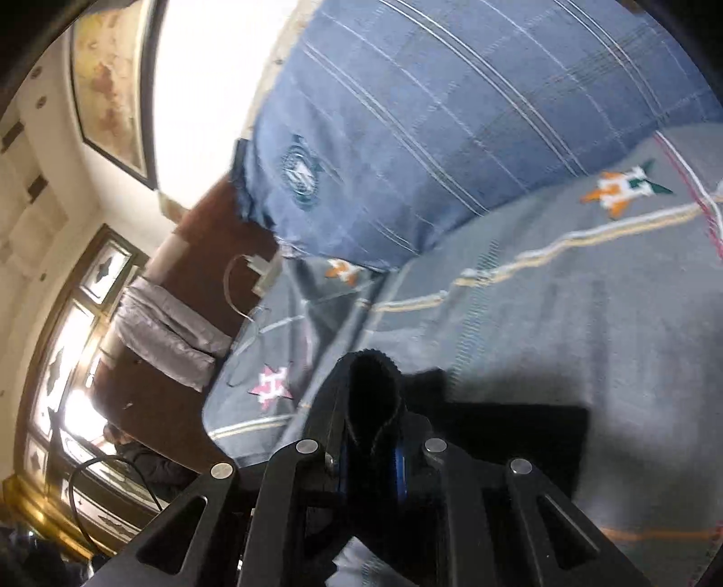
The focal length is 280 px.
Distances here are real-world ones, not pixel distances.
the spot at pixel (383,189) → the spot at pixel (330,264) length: 8.7 inches
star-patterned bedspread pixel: (565,316)
